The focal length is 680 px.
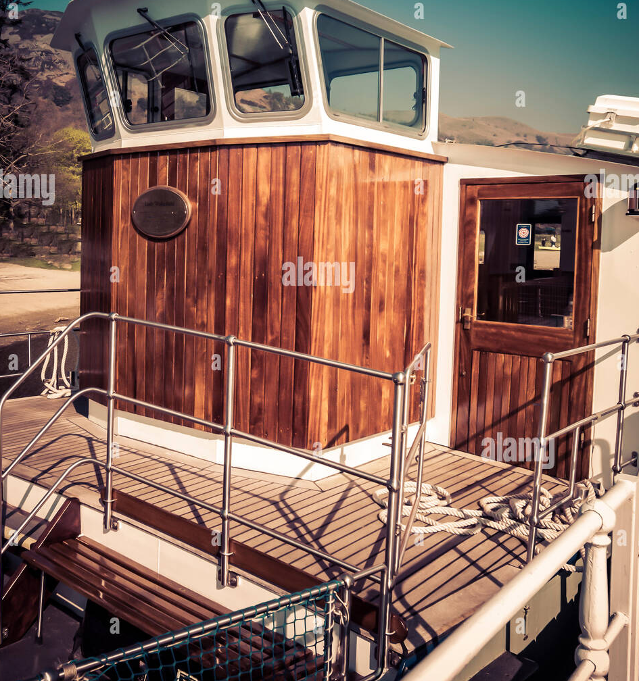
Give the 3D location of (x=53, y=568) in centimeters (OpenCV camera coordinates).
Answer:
(-170, 146, 442)

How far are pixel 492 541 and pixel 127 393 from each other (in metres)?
3.40

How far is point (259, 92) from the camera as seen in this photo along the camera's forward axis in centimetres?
523

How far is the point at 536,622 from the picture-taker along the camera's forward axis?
3690mm

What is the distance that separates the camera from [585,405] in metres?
5.54

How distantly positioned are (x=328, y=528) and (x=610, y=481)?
253cm

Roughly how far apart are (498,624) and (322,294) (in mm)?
3890

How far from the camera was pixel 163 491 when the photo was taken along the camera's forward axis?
4795 millimetres

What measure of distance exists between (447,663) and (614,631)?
1.03 m

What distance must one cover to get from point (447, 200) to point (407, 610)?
3846 millimetres

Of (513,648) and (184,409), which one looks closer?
(513,648)

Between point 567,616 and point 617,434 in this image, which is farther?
point 617,434

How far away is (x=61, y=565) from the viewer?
174 inches

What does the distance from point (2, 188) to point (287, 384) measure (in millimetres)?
26182

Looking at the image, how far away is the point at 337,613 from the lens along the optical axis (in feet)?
10.6

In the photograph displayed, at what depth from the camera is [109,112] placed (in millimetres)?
5919

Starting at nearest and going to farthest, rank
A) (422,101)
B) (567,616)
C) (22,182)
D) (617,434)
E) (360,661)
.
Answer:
1. (360,661)
2. (567,616)
3. (617,434)
4. (422,101)
5. (22,182)

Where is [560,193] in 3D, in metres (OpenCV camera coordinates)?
(1.97, -1.20, 5.48)

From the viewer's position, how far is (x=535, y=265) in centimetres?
574

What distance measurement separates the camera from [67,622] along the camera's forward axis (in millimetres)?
5538

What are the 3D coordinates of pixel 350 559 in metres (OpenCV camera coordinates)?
(0.17, 1.23, 3.89)

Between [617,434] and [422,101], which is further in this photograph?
[422,101]

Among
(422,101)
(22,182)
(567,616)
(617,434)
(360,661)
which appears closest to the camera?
(360,661)
